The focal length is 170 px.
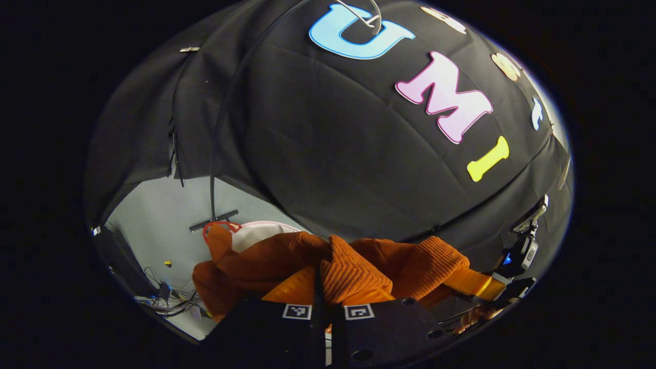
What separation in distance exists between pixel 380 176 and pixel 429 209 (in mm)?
381

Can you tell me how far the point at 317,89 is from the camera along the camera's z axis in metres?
0.449

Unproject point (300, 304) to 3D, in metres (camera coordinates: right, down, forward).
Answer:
(-0.016, 0.076, 0.070)

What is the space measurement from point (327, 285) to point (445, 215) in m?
0.960

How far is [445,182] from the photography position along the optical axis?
0.604 m

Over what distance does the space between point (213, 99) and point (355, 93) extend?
59.8 cm

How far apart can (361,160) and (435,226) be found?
2.326ft

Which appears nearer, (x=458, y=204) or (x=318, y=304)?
(x=318, y=304)

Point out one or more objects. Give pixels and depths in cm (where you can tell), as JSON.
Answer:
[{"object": "rust-orange ribbed knit garment", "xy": [353, 266], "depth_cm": 10.1}, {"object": "hanger", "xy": [366, 15]}]

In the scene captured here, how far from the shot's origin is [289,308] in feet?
0.200

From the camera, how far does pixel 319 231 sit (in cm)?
107.6

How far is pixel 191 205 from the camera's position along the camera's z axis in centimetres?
66.0

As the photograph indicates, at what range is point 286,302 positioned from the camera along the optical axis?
0.071 metres

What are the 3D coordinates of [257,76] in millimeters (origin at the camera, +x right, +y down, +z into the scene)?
(-255, -453, 422)

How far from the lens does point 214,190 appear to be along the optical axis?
79.0 cm

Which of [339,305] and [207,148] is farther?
[207,148]

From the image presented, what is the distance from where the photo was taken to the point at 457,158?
0.510m

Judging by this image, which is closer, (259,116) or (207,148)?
(259,116)
